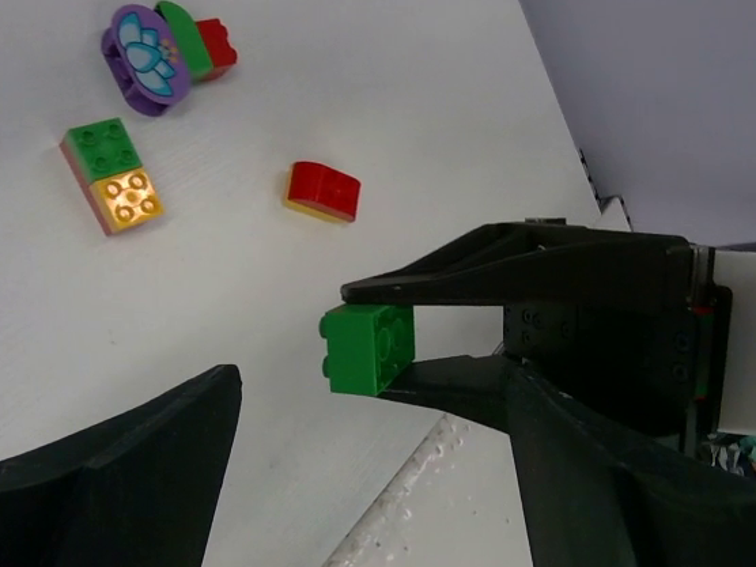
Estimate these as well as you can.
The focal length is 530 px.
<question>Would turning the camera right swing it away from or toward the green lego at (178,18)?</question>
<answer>Away from.</answer>
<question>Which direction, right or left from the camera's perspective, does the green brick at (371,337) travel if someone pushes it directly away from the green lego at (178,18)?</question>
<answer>Right.</answer>
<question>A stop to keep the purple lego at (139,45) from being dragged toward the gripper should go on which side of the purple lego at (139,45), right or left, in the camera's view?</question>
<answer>Right.</answer>
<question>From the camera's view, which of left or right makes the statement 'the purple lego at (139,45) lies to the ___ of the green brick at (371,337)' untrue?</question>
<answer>Right.</answer>
